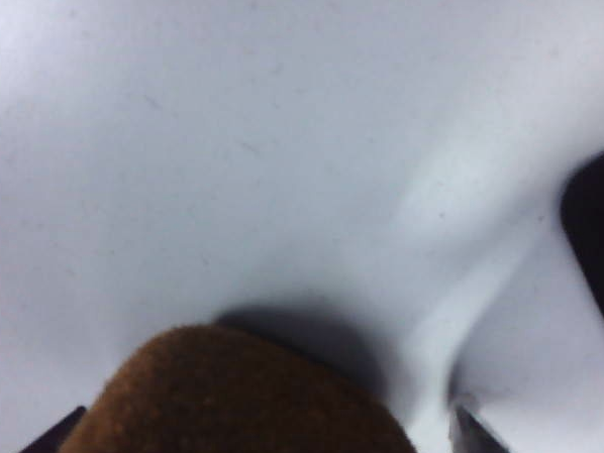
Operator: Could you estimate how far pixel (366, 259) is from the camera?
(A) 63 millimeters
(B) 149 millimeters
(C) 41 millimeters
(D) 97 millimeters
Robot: (D)
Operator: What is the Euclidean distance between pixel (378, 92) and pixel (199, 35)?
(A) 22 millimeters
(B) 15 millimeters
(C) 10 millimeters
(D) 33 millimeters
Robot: (D)
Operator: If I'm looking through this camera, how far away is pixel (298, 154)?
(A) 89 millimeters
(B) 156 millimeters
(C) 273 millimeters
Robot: (A)
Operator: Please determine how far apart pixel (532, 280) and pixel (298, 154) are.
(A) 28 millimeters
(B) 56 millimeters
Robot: (B)
